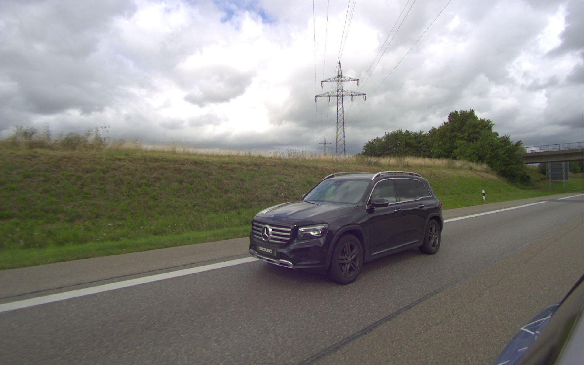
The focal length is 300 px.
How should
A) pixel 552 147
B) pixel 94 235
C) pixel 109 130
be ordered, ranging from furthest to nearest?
pixel 552 147 → pixel 109 130 → pixel 94 235

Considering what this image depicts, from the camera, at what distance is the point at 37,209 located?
8.09 meters

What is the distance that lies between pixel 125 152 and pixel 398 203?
1045cm

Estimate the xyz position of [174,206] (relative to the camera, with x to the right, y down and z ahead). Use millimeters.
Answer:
(-3911, 917, 10377)

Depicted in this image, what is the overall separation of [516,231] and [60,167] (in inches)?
558

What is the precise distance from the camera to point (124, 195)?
9917 millimetres

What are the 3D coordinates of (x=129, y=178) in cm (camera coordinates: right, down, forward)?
(-551, -3, 1047)

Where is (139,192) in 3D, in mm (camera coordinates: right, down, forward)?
(-5039, 448, 10250)

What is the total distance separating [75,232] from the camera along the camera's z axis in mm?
7696

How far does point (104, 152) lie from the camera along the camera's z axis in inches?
437

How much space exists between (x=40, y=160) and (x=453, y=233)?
12.5m

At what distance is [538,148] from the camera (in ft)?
185

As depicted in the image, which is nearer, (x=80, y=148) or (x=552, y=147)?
(x=80, y=148)

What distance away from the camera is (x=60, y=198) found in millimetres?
8731

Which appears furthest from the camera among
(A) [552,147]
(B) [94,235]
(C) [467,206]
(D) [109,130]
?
(A) [552,147]

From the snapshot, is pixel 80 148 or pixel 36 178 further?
pixel 80 148

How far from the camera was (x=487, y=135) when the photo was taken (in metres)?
45.7

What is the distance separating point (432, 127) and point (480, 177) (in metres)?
27.9

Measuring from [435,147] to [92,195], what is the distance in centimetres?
5426

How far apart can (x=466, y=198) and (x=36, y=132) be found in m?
26.7

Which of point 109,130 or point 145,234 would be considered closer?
point 145,234

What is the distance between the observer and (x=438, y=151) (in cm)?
5244

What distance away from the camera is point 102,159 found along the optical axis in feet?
34.9
